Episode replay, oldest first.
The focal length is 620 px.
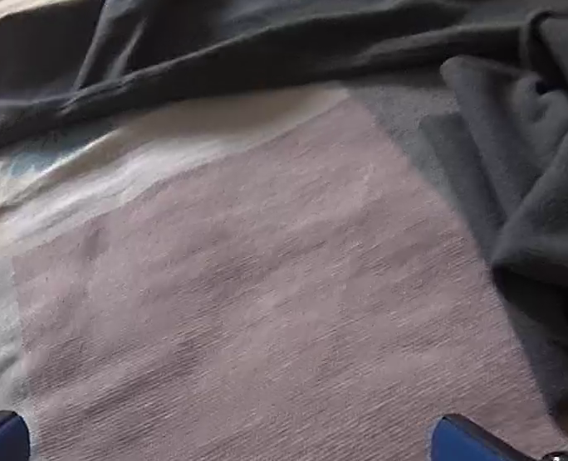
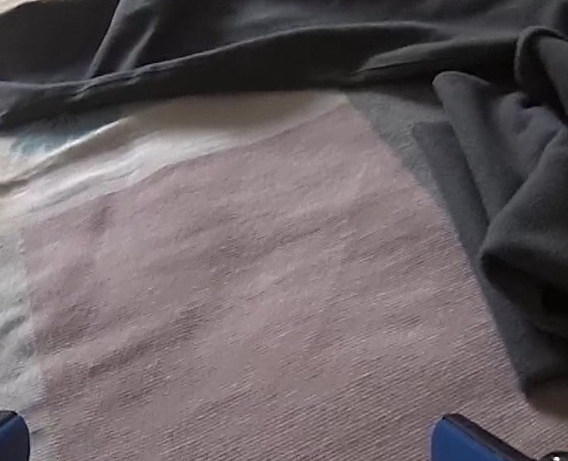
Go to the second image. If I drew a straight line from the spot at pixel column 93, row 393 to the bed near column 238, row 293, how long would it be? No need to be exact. 65 mm
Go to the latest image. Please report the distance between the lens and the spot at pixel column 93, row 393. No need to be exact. 205 mm
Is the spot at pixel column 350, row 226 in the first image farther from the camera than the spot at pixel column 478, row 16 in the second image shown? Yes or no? No
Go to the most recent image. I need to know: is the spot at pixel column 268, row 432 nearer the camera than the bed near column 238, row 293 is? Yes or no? Yes
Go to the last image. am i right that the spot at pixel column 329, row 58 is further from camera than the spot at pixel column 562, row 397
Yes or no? Yes
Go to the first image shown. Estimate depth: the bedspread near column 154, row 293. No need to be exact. 225 mm
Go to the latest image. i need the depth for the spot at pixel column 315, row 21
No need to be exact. 351 mm
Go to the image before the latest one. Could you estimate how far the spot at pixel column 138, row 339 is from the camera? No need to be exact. 213 mm
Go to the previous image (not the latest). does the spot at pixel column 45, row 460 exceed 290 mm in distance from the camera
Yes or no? No
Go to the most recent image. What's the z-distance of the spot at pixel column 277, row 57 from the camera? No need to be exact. 311 mm
